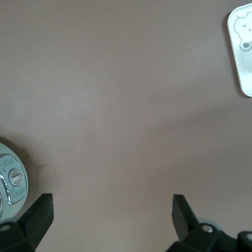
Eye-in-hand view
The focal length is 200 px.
Prompt: How much more distant than the surface at (201,228) is the surface at (81,27), in cm? Digits only.
Response: 40.1

Prompt: Quick one: depth of the surface at (0,9), in cm? Digits only.
Response: 50.4

Prompt: Along the viewing direction, how far away is the surface at (190,134), in cm? Digits only.
Response: 54.1

Prompt: how far away is the surface at (106,228) from the camera in this shot
(in cm) Digits only.
Response: 58.2

